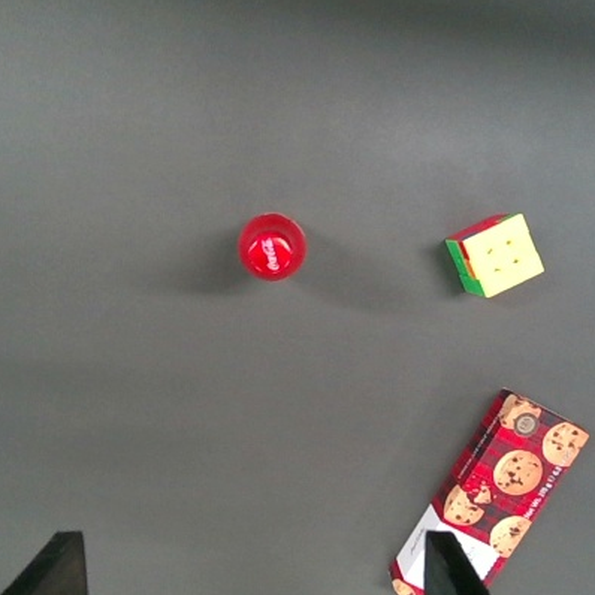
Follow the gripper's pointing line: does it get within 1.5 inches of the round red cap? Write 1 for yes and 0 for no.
0
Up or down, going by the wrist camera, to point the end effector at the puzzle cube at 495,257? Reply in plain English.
From the wrist cam's viewpoint, getting the tool on the puzzle cube at 495,257 means going up.
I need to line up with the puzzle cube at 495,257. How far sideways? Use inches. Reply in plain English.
The left/right displacement of the puzzle cube at 495,257 relative to the tool tip is 8 inches right.
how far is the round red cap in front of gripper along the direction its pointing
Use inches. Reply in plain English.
Moving straight along its axis, the tool tip reaches the level of the round red cap after 9 inches.
